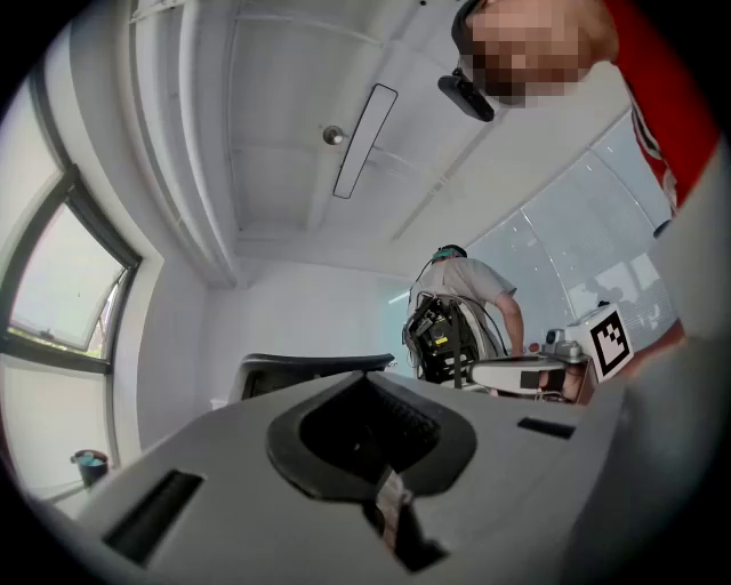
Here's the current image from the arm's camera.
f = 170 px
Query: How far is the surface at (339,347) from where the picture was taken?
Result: Around 233.8 cm.
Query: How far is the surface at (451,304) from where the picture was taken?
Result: Around 67.5 cm.
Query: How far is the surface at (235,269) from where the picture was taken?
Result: Around 167.9 cm.
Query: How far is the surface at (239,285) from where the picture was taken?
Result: Around 204.9 cm.
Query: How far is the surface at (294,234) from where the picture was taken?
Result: Around 287.6 cm.
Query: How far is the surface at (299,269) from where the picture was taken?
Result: Around 261.8 cm.
